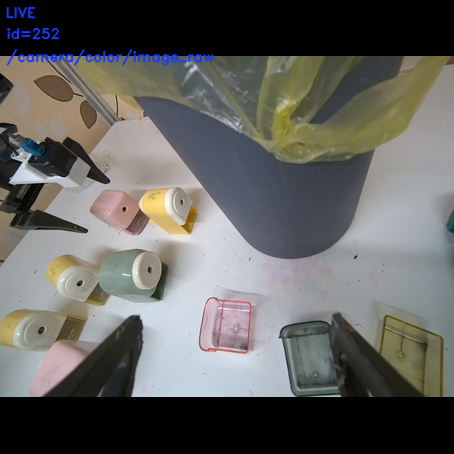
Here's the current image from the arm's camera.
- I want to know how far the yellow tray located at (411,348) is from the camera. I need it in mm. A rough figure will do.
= 207
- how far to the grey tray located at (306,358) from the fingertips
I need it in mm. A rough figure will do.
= 187
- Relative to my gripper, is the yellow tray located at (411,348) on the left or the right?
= right
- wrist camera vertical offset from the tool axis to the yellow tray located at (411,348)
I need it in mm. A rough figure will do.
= 117 down
